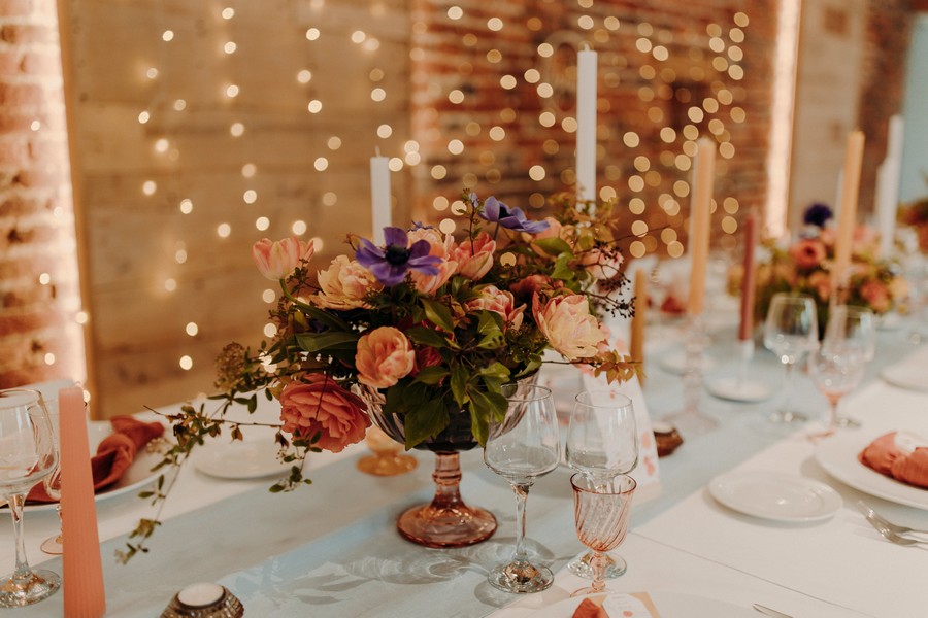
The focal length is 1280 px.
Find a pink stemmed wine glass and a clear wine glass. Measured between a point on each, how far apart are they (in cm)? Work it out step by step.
Pink stemmed wine glass: at (601, 519), depth ≈ 119.7 cm
Clear wine glass: at (521, 468), depth ≈ 123.6 cm
Offset across the image ≈ 8.5 cm
Depth offset = 123.6 - 119.7 = 3.9 cm
Total distance = sqrt(offset across the image^2 + depth offset^2) = sqrt(8.5^2 + 3.9^2) = 9.4 cm
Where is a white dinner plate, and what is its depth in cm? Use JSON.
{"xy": [775, 495], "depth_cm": 143.2}
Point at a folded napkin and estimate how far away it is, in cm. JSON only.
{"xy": [112, 453], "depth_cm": 142.6}
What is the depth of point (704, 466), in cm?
154.3
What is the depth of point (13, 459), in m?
1.192
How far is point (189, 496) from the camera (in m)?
1.422
